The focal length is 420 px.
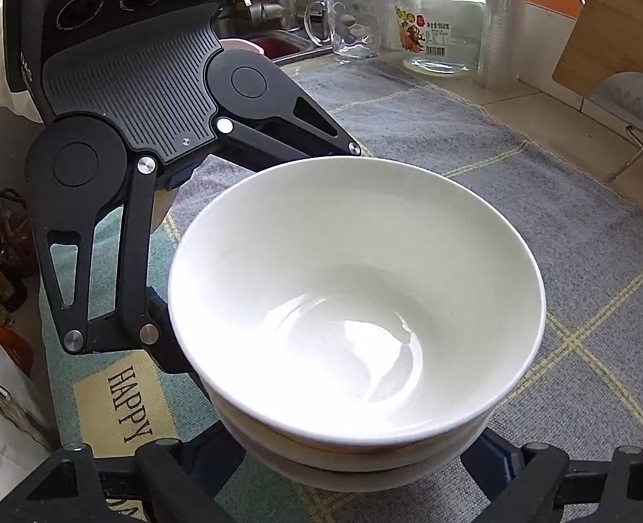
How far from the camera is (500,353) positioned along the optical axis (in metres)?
0.104

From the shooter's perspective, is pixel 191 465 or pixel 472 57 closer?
pixel 191 465

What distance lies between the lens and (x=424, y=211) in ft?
0.472

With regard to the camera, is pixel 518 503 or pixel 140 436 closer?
pixel 518 503

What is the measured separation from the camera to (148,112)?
0.149m

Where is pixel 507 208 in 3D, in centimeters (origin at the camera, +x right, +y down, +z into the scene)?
(12.9, -4.0, 27.5)

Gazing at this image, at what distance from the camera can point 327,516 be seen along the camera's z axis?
149mm

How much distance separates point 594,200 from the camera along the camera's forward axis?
0.278 meters

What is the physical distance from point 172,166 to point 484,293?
4.74 inches

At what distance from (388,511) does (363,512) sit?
0.034 ft

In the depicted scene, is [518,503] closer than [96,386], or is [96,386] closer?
[518,503]

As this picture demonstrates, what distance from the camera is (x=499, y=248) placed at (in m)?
0.124

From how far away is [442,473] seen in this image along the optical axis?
0.156m

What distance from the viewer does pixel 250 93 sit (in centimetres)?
17.7

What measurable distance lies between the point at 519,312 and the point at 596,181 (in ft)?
0.884

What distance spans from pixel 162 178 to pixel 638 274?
0.281m

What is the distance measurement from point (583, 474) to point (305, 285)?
0.106m

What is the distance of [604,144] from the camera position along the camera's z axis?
0.345 m

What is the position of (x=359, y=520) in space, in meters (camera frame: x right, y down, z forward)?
(0.014, 0.103, 0.147)

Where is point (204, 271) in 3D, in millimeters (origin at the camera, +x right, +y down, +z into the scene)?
(-33, 2, 117)

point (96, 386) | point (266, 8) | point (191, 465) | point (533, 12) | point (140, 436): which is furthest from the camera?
point (266, 8)

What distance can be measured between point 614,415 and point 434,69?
42.7 centimetres

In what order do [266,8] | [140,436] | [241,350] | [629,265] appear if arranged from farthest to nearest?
[266,8]
[629,265]
[140,436]
[241,350]
